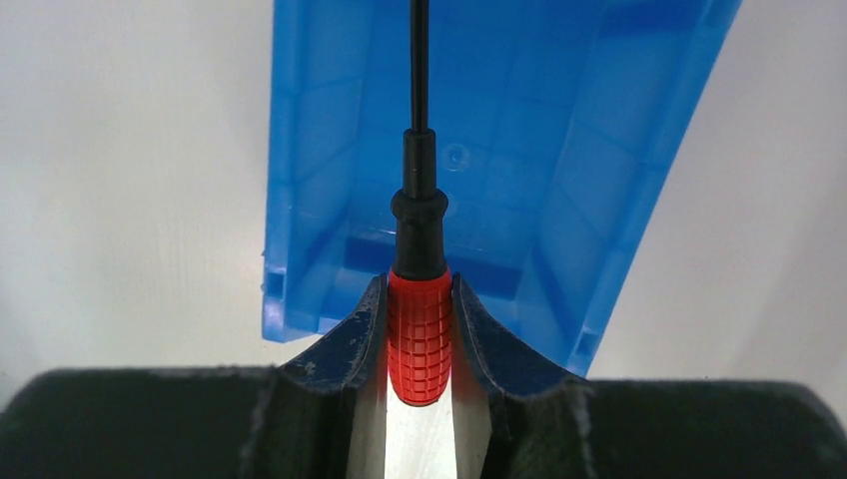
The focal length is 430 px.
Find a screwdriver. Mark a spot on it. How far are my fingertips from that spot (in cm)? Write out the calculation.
Where the fingertips would meet: pixel (422, 288), depth ≈ 14.9 cm
Screwdriver: pixel (419, 276), depth ≈ 12.8 cm
Ahead = object depth - fingertip depth = 12.8 - 14.9 = -2.1 cm
Right of the fingertips ≈ -0.1 cm
Down from the fingertips ≈ -0.6 cm
Straight-line distance = √(ahead² + right² + down²) = √((-2.1)² + (-0.1)² + (-0.6)²) = 2.2 cm
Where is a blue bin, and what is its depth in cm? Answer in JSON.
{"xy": [568, 77], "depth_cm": 25.1}
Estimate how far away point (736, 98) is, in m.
0.249
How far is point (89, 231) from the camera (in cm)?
31.1
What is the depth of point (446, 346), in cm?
8.8
